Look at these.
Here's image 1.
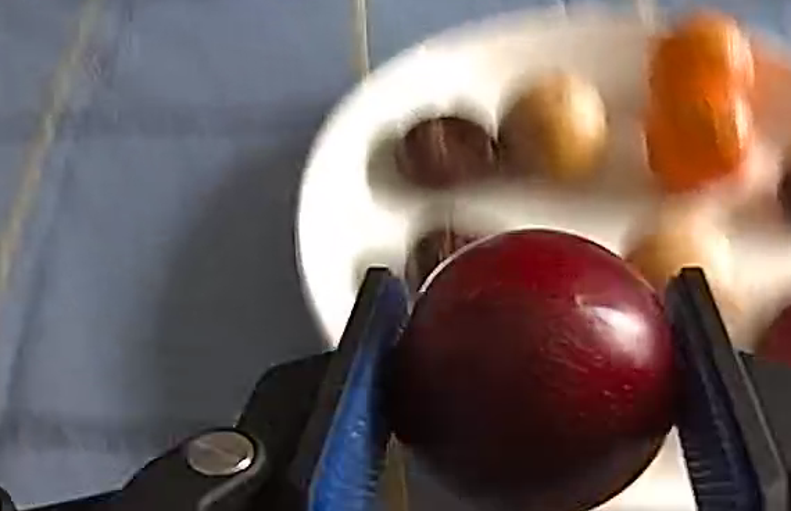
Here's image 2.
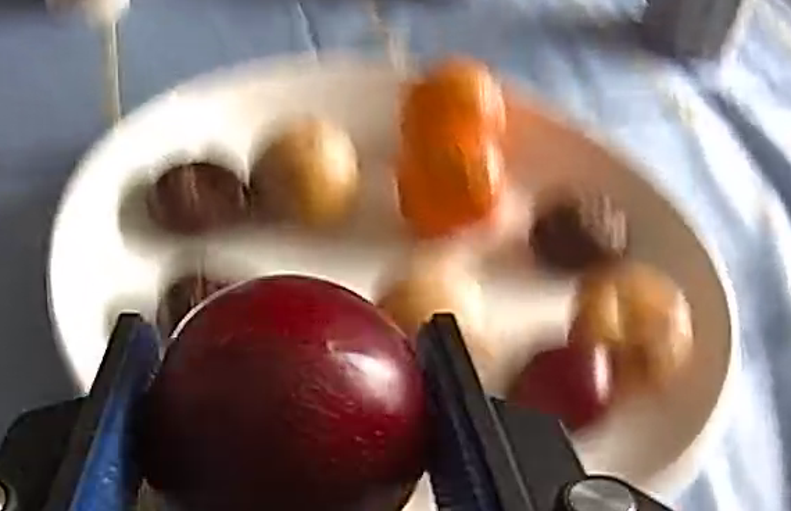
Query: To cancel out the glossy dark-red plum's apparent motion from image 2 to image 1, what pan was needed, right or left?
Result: right
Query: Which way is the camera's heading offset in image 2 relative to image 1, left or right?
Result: right
